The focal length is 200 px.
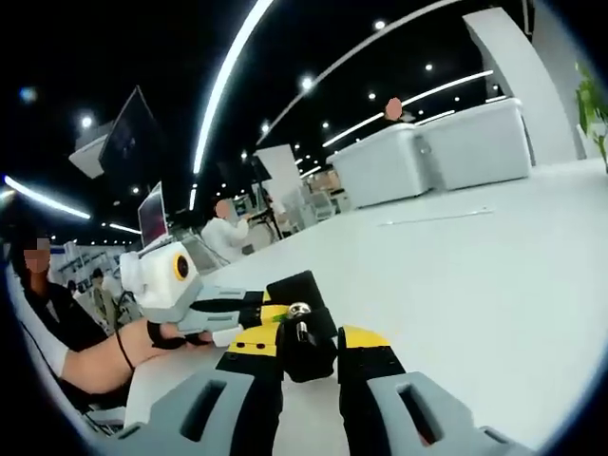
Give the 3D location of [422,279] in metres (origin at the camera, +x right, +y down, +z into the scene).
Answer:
(0.121, 0.056, 0.195)

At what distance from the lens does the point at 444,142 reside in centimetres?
50.6

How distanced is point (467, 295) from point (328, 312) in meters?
0.128

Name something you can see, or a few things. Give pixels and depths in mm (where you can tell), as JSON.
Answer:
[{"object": "knob", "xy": [302, 334], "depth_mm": 108}, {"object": "seated person", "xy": [57, 323]}]

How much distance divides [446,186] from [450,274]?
549mm

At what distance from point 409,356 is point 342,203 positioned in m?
3.080

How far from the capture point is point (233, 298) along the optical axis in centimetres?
19.7

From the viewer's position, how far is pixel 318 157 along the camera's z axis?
461.2 cm

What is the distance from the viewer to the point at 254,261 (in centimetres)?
59.6

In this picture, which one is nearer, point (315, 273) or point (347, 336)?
point (347, 336)

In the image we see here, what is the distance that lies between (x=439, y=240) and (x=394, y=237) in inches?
4.33

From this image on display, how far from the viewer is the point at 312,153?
4.591m

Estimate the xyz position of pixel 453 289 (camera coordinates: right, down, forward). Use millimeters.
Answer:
(135, 57, 152)

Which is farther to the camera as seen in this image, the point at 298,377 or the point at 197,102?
the point at 197,102

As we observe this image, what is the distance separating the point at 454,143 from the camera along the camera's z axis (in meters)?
0.482

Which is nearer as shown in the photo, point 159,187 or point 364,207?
point 159,187

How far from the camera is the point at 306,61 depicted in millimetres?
2229

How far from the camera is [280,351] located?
81mm
